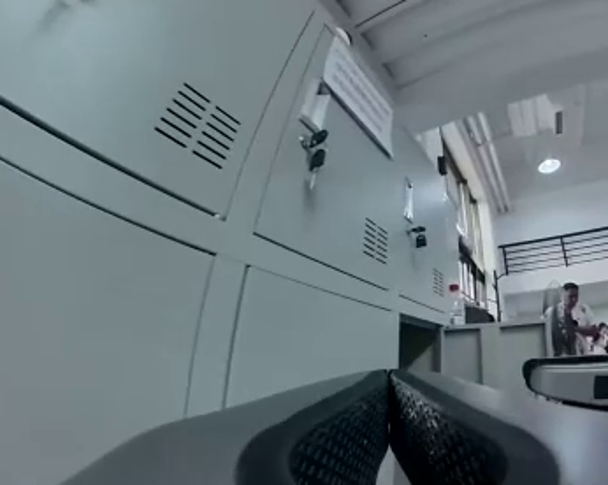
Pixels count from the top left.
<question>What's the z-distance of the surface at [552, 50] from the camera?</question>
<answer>Estimated at 32.4in.</answer>
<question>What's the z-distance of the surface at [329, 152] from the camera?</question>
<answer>Estimated at 14.3in.</answer>
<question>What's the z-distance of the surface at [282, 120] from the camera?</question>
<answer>Estimated at 12.1in.</answer>
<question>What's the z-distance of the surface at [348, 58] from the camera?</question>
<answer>Estimated at 17.7in.</answer>
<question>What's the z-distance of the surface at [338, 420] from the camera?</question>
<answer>Estimated at 2.9in.</answer>
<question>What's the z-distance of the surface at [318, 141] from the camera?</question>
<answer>Estimated at 12.1in.</answer>
